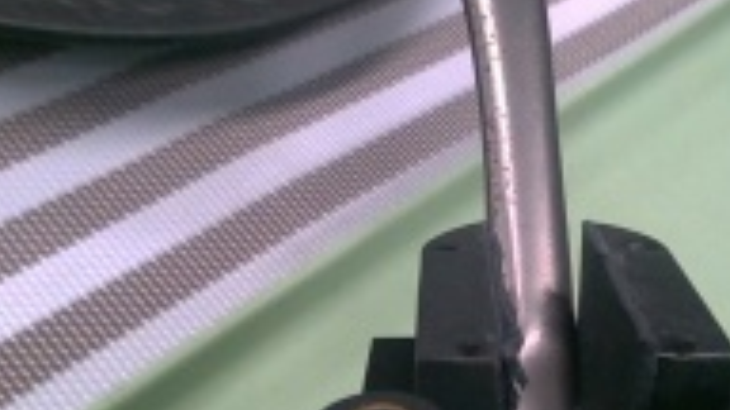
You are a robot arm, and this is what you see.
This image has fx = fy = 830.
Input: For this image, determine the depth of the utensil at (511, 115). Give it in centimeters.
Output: The camera is 11.8 centimeters from the utensil at (511, 115).
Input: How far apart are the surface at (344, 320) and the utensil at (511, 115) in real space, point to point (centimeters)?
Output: roughly 6.9 centimeters
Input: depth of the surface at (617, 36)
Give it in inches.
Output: 9.7 inches from the camera.
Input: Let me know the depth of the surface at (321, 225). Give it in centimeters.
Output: That's 18.8 centimeters.
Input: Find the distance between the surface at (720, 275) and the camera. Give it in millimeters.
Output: I'd estimate 199 millimeters.
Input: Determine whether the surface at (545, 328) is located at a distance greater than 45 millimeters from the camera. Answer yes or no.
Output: yes
